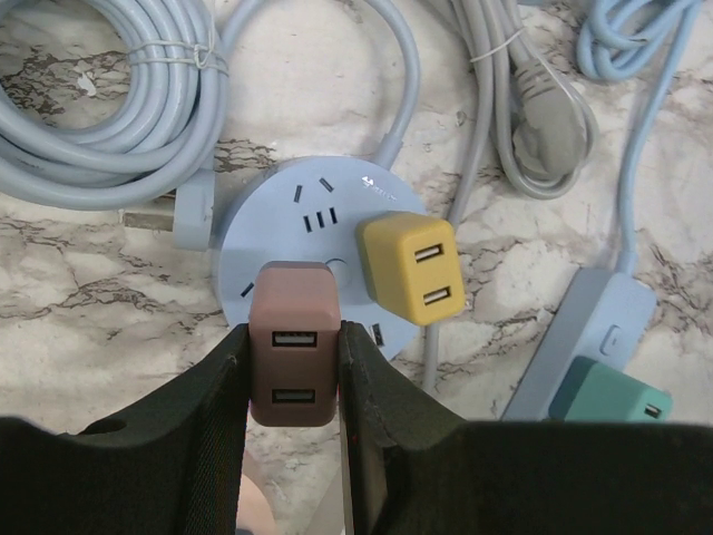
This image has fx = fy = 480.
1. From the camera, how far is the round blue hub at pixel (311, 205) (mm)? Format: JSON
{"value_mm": 215}
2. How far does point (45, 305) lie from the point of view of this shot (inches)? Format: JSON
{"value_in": 8.2}
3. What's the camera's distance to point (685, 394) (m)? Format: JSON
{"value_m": 0.376}
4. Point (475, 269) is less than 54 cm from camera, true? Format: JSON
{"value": true}
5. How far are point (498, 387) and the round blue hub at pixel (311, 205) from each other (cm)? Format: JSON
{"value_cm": 17.8}
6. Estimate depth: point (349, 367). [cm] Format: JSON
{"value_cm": 10.6}
